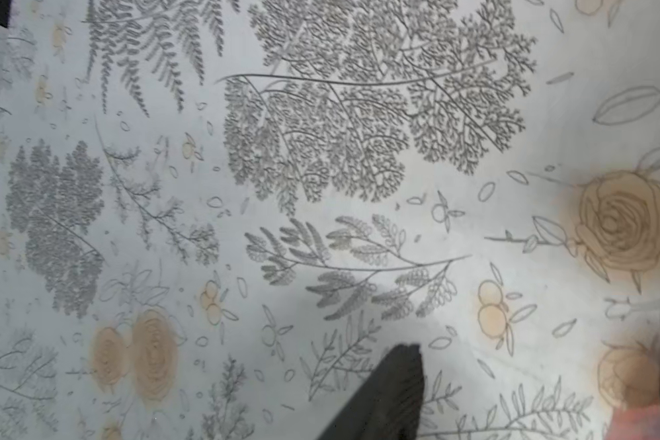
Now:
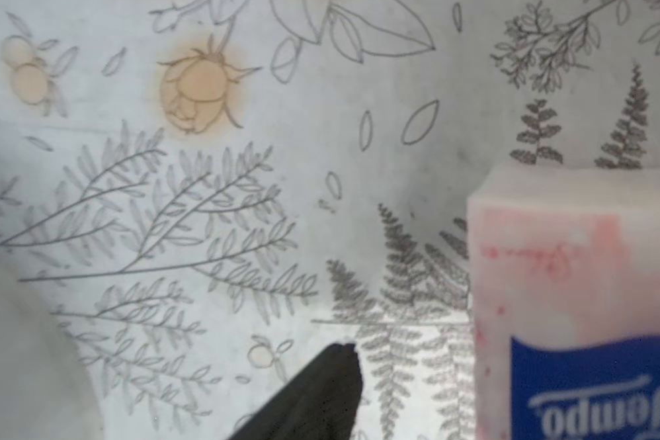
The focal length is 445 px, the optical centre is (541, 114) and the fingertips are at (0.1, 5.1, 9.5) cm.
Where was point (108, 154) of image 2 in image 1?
[539, 399]
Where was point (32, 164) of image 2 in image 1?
[475, 382]
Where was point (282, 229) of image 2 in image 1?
out of view
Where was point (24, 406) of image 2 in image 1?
out of view
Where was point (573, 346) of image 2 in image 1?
out of view
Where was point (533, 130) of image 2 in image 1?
out of view
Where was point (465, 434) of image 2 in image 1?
out of view
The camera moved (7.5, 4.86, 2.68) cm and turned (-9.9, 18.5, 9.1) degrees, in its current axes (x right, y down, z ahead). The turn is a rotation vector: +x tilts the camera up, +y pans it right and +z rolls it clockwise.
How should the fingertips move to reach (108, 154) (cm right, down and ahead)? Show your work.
Same point in image 1: (539, 399)
Lens distortion: small
Without the rotation = (539, 399) rotated by (9.9, -18.5, -9.1) degrees = (435, 317)
Disparity in x = 435 - 108 = 327 px
Pixels from centre = 435 - 541 = -106 px
Depth = (focal length * move right - pixels from centre * move ahead) / disparity = (445 * 7.5 - (-106) * 2.68) / 327 = (3337.5 - (-284.08)) / 327 = 3621.58 / 327 = 11.1 cm
Right of the camera = (x - centre x) * depth / focal length = (108 - 541) * 11.1 / 445 = -10.8 cm
Down from the camera = (y - centre y) * depth / focal length = (154 - 114) * 11.1 / 445 = 1.0 cm
Offset = (right, down, depth) - fingertips = (-10.8, 1.0, 11.1) - (0.1, 5.1, 9.5) = (-10.9, -4.1, 1.6) cm
Between the fingers? no
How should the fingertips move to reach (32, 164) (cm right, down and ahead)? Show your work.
Same point in image 1: (475, 382)
Lens distortion: small
Without the rotation = (475, 382) rotated by (9.9, -18.5, -9.1) degrees = (368, 322)
Disparity in x = 368 - 32 = 336 px
Pixels from centre = 368 - 541 = -173 px
Depth = (focal length * move right - pixels from centre * move ahead) / disparity = (445 * 7.5 - (-173) * 2.68) / 336 = (3337.5 - (-463.64)) / 336 = 3801.14 / 336 = 11.3 cm
Right of the camera = (x - centre x) * depth / focal length = (32 - 541) * 11.3 / 445 = -12.9 cm
Down from the camera = (y - centre y) * depth / focal length = (164 - 114) * 11.3 / 445 = 1.3 cm
Offset = (right, down, depth) - fingertips = (-12.9, 1.3, 11.3) - (0.1, 5.1, 9.5) = (-13.0, -3.8, 1.8) cm
Between the fingers? no
